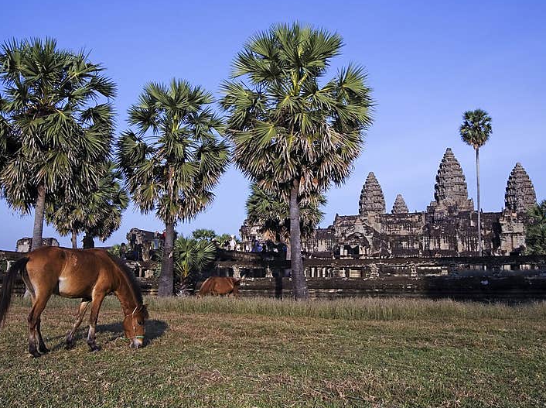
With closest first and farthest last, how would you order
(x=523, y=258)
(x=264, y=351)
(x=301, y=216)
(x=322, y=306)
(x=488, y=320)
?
(x=264, y=351)
(x=488, y=320)
(x=322, y=306)
(x=523, y=258)
(x=301, y=216)

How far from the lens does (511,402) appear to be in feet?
15.5

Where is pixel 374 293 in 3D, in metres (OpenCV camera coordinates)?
(3.99, 3.52, 20.11)

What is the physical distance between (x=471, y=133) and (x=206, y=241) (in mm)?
35789

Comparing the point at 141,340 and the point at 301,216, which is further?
the point at 301,216

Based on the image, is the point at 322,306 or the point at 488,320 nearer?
the point at 488,320

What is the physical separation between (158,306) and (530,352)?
1174 centimetres

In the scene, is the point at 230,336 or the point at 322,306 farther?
the point at 322,306

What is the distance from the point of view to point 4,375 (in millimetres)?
5789

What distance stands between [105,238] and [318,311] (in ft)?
89.5

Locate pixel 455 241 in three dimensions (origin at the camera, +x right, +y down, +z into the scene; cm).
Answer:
(1972, 401, 5547)

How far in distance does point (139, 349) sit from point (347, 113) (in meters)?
12.4

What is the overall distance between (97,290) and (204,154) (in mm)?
14036

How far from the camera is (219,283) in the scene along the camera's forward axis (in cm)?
2074

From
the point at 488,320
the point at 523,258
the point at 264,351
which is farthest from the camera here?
the point at 523,258

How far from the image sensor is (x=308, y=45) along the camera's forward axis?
59.5 ft

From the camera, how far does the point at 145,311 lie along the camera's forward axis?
8502 millimetres

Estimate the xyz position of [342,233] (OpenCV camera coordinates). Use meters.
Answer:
(8.12, 3.45, 60.41)

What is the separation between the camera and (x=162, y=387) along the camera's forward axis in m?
5.32

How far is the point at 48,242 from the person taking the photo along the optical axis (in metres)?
31.9

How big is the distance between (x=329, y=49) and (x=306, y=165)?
13.4ft

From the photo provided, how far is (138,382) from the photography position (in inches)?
219

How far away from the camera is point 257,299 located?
17079mm
